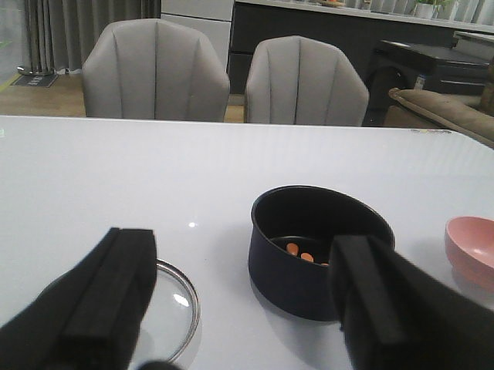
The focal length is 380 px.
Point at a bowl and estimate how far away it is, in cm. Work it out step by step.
Location: (301, 215)
Edge pixels: (266, 297), (346, 195)
Apparent span = √((346 − 266)² + (297 − 195)²) = 130 px
Actual span ≈ 16.8 cm
Distance from the camera = focal length × actual span ÷ apparent span = 380 × 16.8 ÷ 130 = 49.1 cm
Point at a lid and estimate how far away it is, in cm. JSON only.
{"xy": [168, 325], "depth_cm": 40.7}
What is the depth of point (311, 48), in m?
1.341
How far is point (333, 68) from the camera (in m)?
1.335
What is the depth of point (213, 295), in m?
0.448
